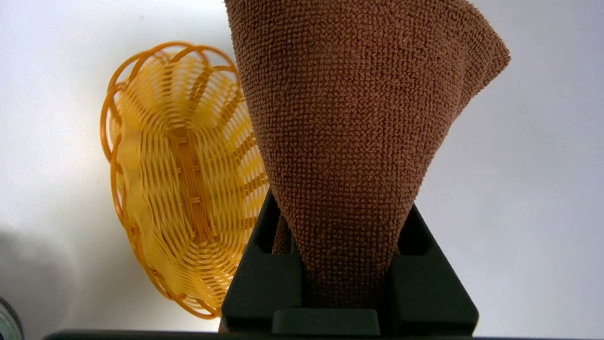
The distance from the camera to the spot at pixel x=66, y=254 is 186mm.
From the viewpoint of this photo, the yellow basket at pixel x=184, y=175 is 213mm away.
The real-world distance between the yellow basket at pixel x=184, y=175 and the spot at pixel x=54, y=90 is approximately 98mm.
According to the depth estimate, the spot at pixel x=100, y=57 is 218mm from the camera.
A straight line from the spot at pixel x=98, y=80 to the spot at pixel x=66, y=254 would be 119mm long.
